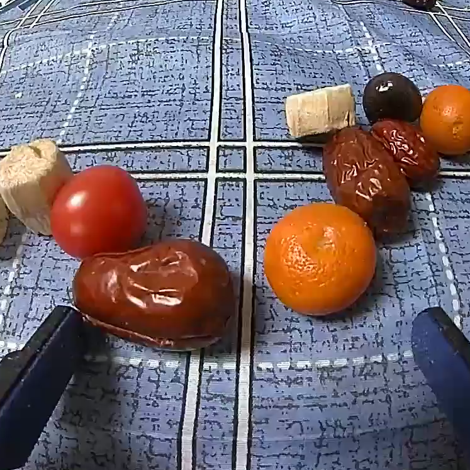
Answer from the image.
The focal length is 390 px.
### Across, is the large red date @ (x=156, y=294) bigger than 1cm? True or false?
True

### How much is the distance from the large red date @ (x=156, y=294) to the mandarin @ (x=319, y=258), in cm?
Approximately 4.3cm

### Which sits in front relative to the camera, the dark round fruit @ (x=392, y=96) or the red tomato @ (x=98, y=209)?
The red tomato

